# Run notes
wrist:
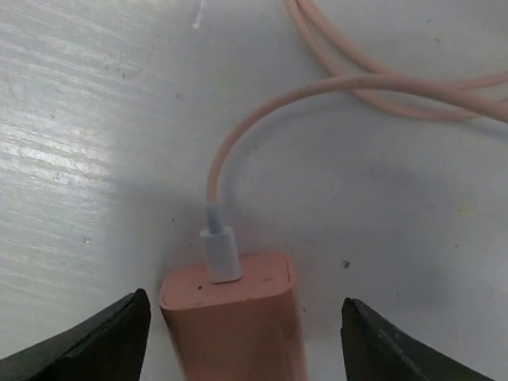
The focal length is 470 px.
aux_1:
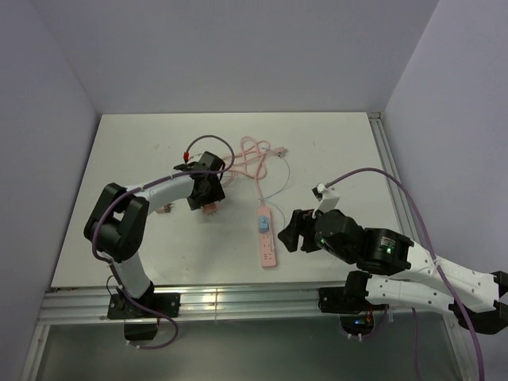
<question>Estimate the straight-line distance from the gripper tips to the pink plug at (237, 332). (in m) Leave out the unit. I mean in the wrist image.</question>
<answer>0.015</answer>
